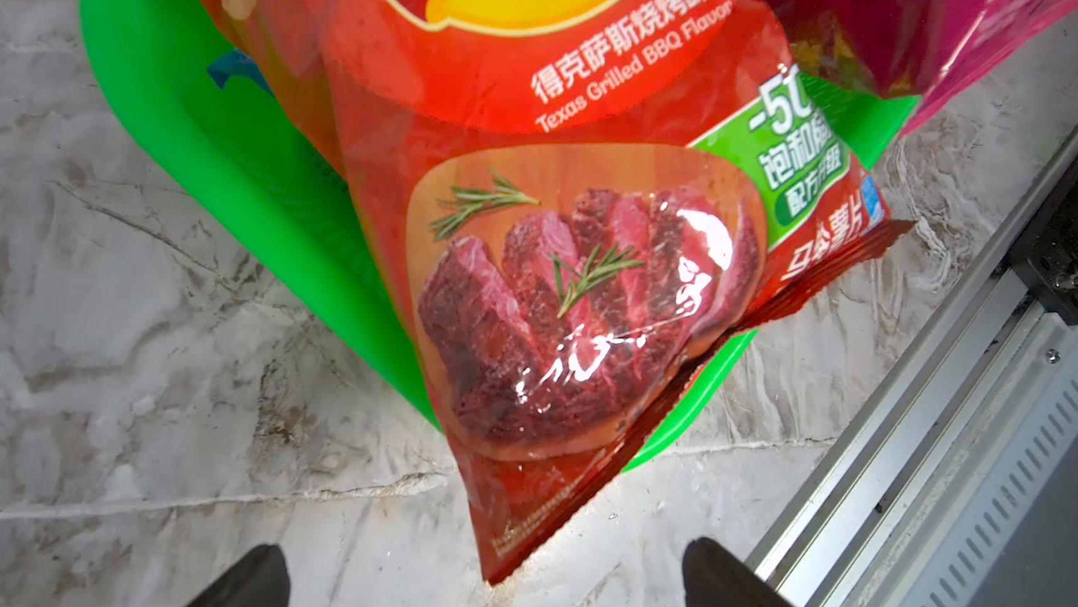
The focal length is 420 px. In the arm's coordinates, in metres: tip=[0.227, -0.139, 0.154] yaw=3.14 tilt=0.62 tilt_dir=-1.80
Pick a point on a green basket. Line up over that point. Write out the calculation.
Green basket: at (205, 154)
Going straight down, the gripper lands at: (445, 452)
Offset right in the image ≈ -0.086 m
Offset up in the image ≈ 0.108 m
Image right, in the arm's axes = (cos(yaw), sin(yaw)) = (cos(3.14), sin(3.14)) = (-1.000, 0.002)
Image up, in the arm's axes = (-sin(yaw), cos(yaw)) = (-0.002, -1.000)
Move = offset right × image right + offset up × image up = -0.086 × (-1.000, 0.002) + 0.108 × (-0.002, -1.000) = (0.086, -0.108) m
Goal = tip + move = (0.227, -0.139) + (0.086, -0.108) = (0.313, -0.247) m
Distance to move = √(0.086² + (-0.108)²) = 0.138 m
Lined up to begin with (within 0.02 m)? 0.138 ≥ 0.02, so no
